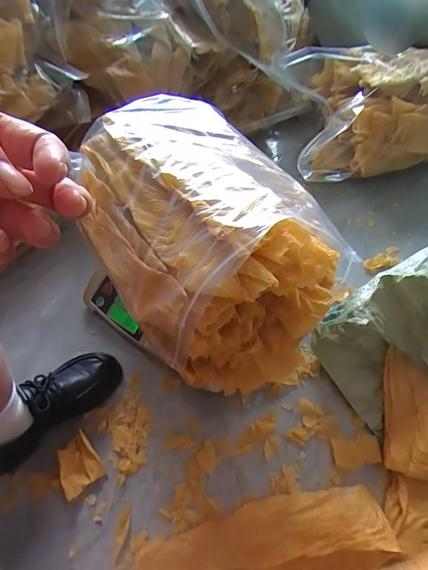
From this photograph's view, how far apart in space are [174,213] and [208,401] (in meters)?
0.352

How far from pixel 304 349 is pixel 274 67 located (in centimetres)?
65.7

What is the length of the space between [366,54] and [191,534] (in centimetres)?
101.0

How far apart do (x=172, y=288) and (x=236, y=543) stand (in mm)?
393

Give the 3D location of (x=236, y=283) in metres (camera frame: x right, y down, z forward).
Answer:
(0.023, -0.002, 0.345)

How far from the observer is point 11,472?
0.540 m

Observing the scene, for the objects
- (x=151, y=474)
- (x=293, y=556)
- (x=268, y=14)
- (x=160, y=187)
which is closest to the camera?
(x=160, y=187)

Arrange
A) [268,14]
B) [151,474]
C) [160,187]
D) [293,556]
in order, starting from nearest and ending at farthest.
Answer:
[160,187] < [293,556] < [151,474] < [268,14]

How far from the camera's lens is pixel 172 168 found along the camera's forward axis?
1.335 feet

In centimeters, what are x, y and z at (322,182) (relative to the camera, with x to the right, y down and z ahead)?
(26.7, -25.3, 81.2)

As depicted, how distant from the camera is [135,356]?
0.638 m

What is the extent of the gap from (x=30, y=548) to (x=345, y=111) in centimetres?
101.7

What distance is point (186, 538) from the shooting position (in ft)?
1.573

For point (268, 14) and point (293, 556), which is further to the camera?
point (268, 14)

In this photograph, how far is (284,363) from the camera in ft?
1.587

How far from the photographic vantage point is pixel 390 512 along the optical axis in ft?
1.598

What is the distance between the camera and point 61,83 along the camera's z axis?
28.03 inches

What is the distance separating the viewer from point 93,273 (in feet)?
2.267

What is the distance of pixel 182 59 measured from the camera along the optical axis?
680mm

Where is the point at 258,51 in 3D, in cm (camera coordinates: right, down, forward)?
(11.5, -60.0, 84.9)

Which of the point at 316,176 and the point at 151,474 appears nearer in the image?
the point at 151,474

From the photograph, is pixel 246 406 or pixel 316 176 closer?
pixel 246 406

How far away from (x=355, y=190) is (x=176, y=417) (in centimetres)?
66.9
